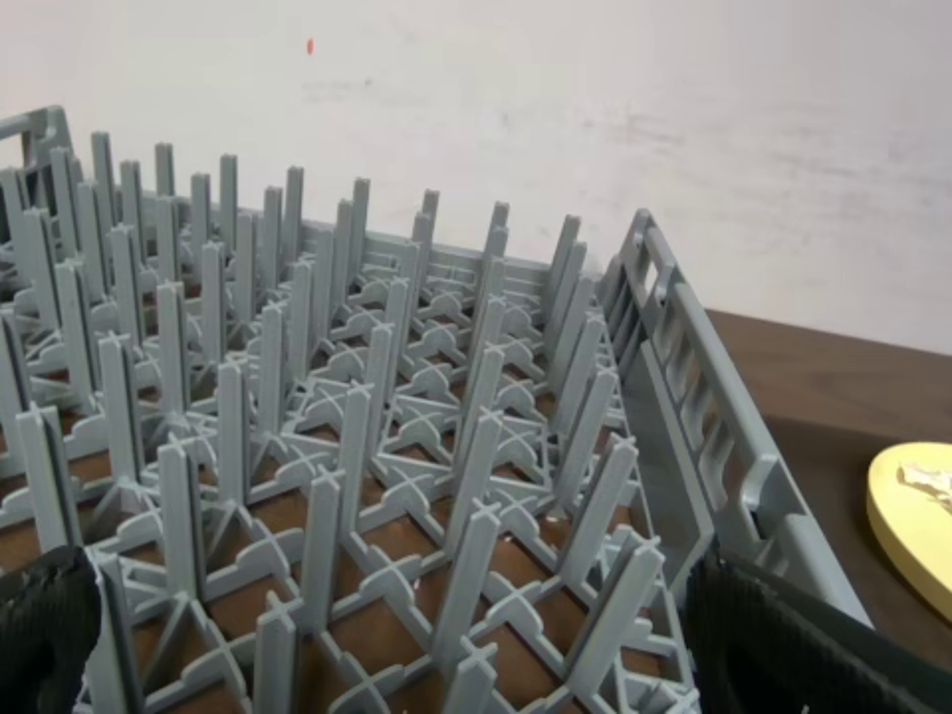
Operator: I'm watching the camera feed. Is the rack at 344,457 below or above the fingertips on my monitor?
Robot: above
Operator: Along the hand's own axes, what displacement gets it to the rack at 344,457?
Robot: left by 1.7 cm, down by 8.6 cm, forward by 15.6 cm
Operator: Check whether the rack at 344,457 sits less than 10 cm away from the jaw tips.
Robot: no
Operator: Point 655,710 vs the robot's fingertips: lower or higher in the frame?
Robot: lower
